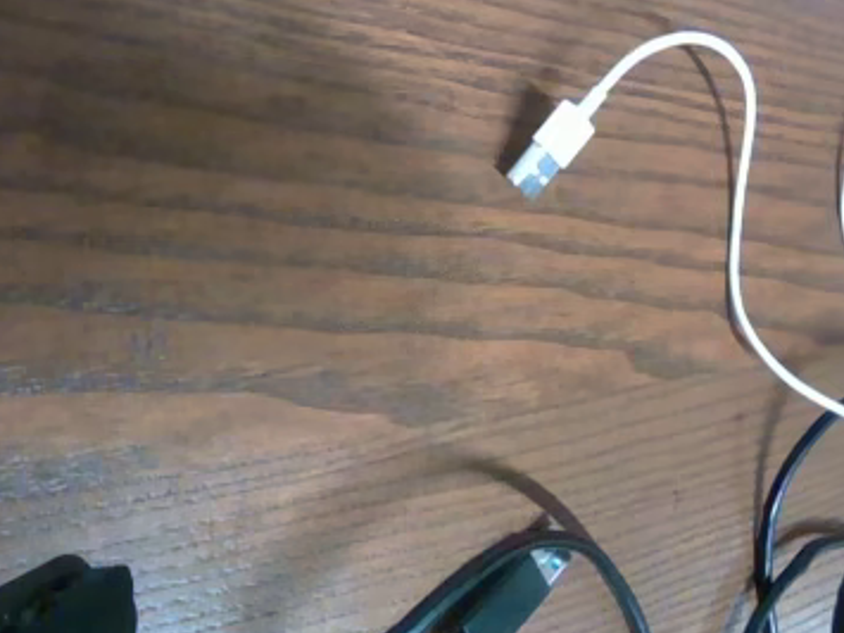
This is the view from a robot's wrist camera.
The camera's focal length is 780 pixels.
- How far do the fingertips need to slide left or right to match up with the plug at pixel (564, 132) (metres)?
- 0.021 metres right
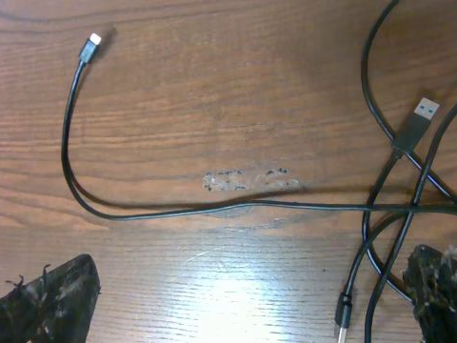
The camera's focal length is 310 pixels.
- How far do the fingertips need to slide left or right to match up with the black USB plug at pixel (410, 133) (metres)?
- 0.123 metres right
